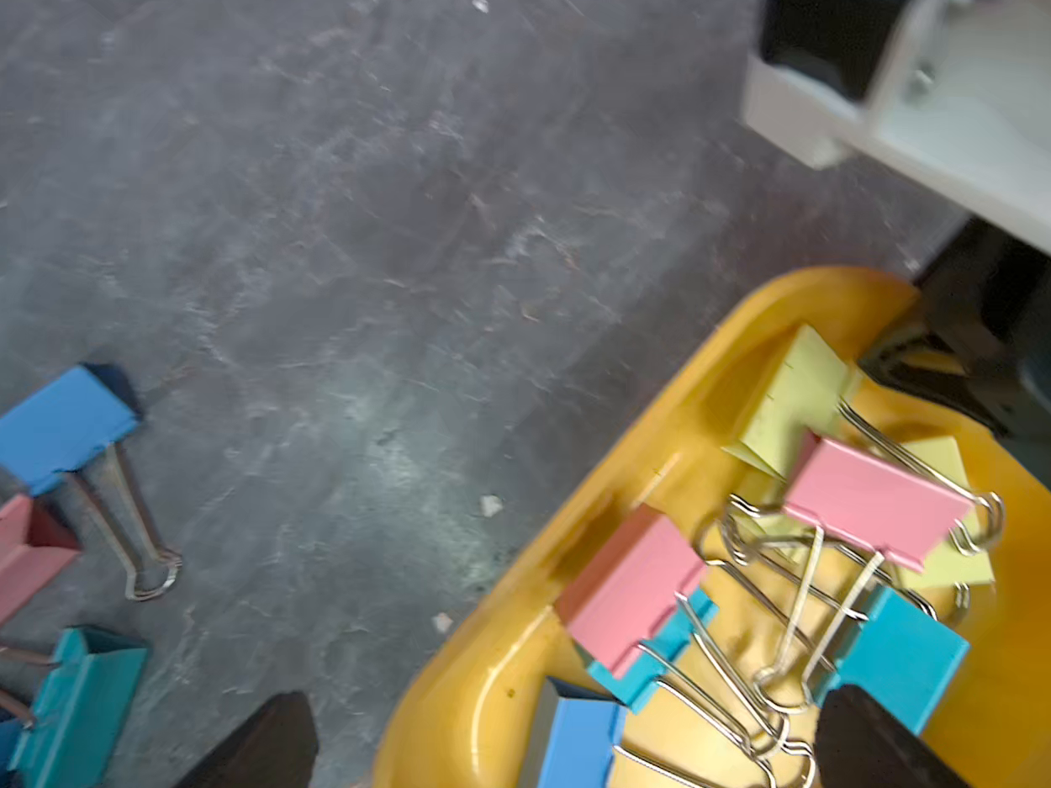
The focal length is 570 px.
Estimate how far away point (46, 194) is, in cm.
28.0
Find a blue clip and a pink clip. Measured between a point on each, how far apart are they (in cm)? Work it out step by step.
Blue clip: pixel (81, 706), depth ≈ 21.3 cm
Pink clip: pixel (619, 604), depth ≈ 19.4 cm
Gap across the image ≈ 20.6 cm
Depth gap = 21.3 - 19.4 = 1.9 cm
Distance = √(gap across the image² + depth gap²) = √(20.6² + 1.9²) = 20.7 cm
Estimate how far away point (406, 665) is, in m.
0.231
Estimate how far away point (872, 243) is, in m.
0.265
